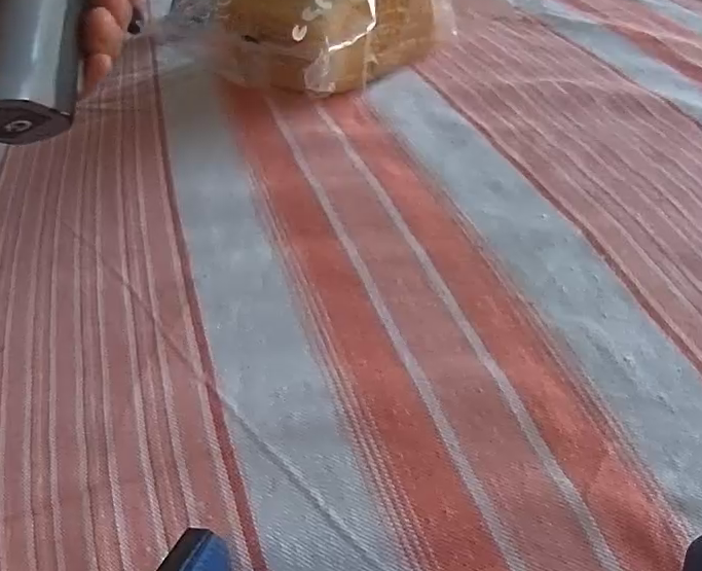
Relative to the camera, point (82, 237) is deeper than point (274, 494) by 80 millimeters.
The camera's distance to point (45, 101) is greater than its distance to point (592, 474) by 38 millimeters.
Of the pair point (492, 358) and point (308, 520), the one farther out is point (492, 358).
In camera coordinates, point (491, 509) has a depth of 118 millimeters.
In the real scene, point (82, 237) and point (308, 520) are separated by 137 millimeters, point to point.
